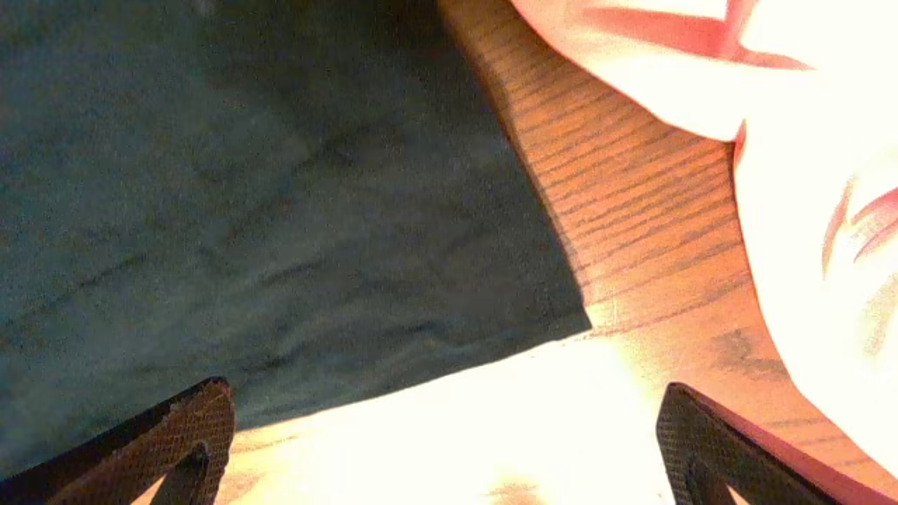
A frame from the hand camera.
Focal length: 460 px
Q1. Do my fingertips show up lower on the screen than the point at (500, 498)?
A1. No

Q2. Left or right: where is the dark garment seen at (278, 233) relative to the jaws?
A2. Left

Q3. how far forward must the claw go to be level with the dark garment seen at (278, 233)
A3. 8.0 centimetres

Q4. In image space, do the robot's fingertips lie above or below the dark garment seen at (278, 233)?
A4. Below

